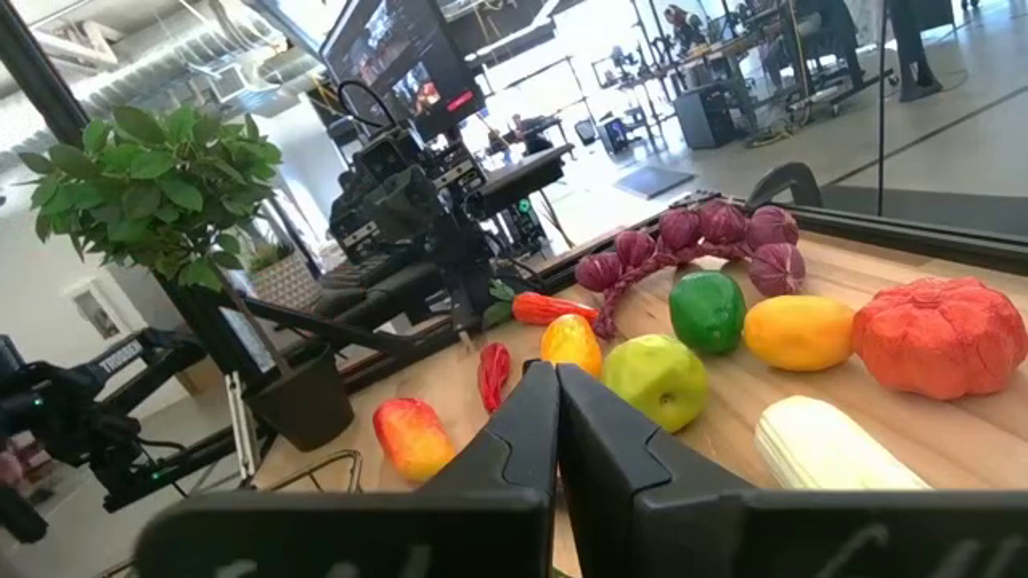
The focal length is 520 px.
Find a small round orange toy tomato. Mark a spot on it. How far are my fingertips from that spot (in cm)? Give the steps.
Where the fingertips would meet: at (562, 383), depth ≈ 10.9 cm
Small round orange toy tomato: at (569, 345), depth ≈ 49.2 cm
Forward = object depth − fingertip depth = 49.2 − 10.9 = 38.3 cm
Right of the fingertips ≈ 4.4 cm
Down from the fingertips ≈ 3.0 cm
Total distance = √(forward² + right² + down²) = √(38.3² + 4.4² + 3.0²) = 38.7 cm
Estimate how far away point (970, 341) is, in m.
0.28
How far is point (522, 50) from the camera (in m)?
4.79
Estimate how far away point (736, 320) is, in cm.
42.3
